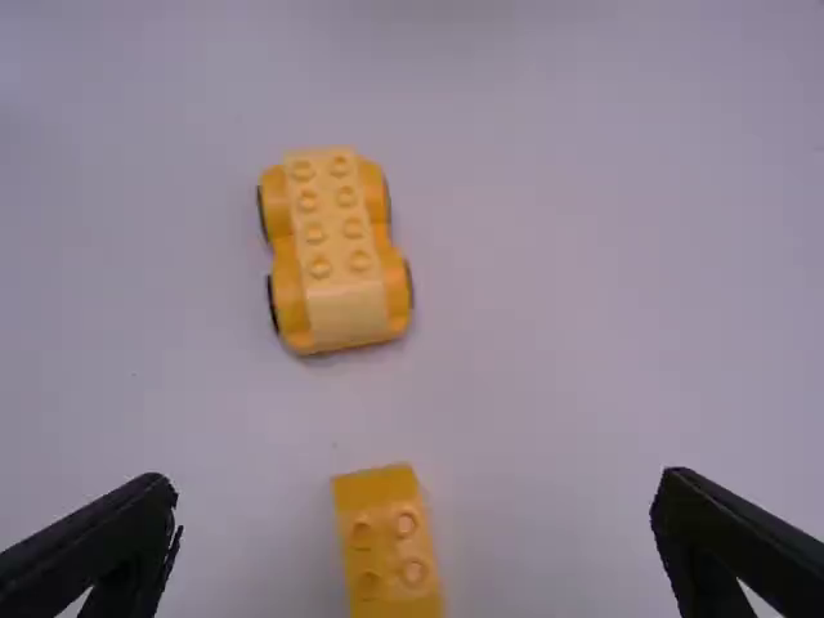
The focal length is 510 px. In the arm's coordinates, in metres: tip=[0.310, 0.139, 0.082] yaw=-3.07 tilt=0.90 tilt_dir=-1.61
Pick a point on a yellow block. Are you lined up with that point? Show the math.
Yellow block: pixel (388, 547)
Spot straight below the gripper: (382, 525)
Offset right in the image ≈ 0.002 m
Offset up in the image ≈ -0.007 m
Image right, in the arm's axes = (cos(yaw), sin(yaw)) = (cos(-3.07), sin(-3.07)) = (-0.997, -0.072)
Image up, in the arm's axes = (-sin(yaw), cos(yaw)) = (0.072, -0.997)
Move = offset right * image right + offset up * image up = 0.002 * (-0.997, -0.072) + (-0.007) * (0.072, -0.997) = (-0.002, 0.007) m
Goal = tip + move = (0.310, 0.139) + (-0.002, 0.007) = (0.308, 0.146) m
Distance to move = sqrt((-0.002)^2 + 0.007^2) = 0.007 m
Lined up (within 0.02 m)? 0.007 < 0.02, so yes
